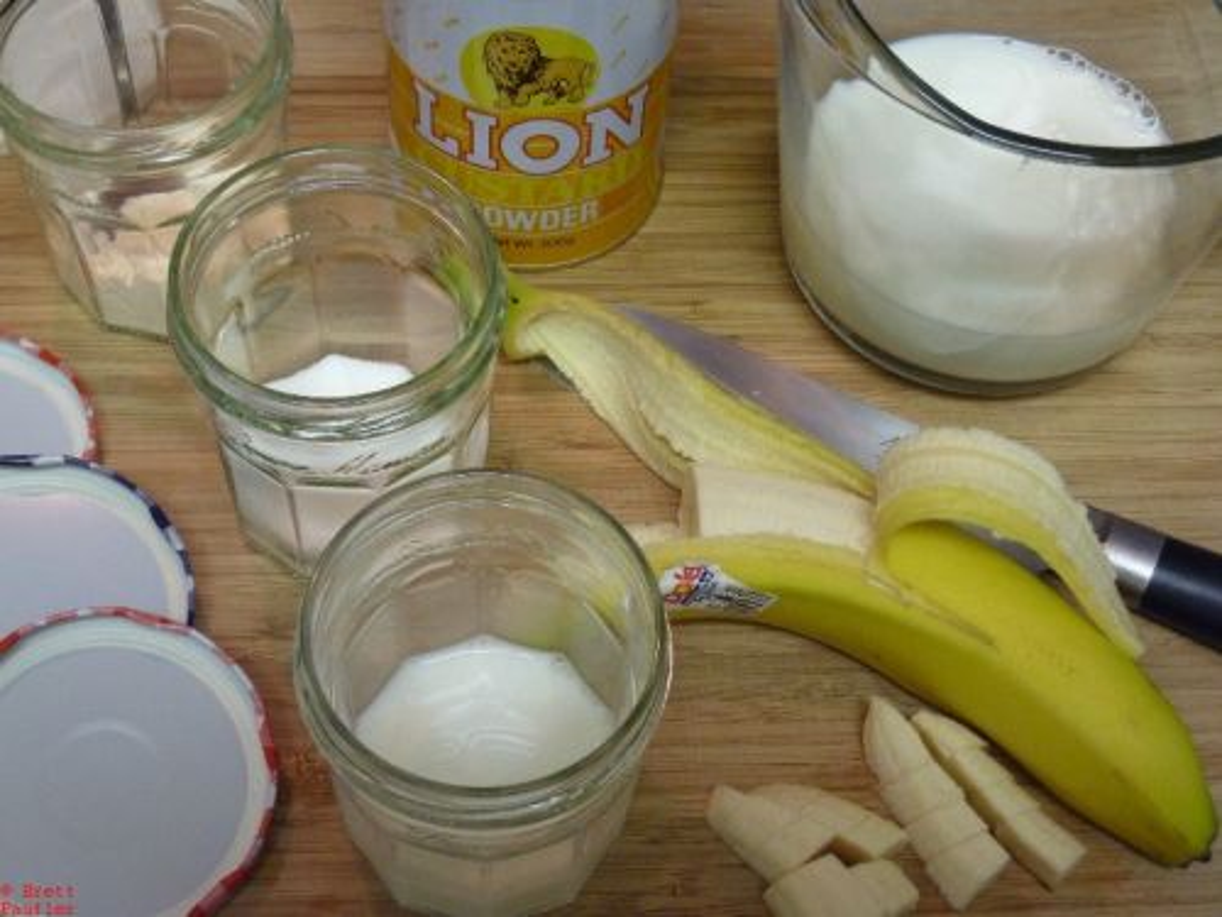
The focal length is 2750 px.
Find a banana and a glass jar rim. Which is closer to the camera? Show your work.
Banana: at (910, 578), depth: about 63.8 cm
Glass jar rim: at (480, 798), depth: about 55.8 cm
Comparison: 55.8 < 63.8
Closer to the camera: glass jar rim
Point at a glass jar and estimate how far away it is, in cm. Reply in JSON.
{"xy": [340, 333], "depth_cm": 69.5}
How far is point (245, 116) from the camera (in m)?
0.666
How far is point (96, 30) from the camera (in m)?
0.719
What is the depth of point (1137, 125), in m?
0.688
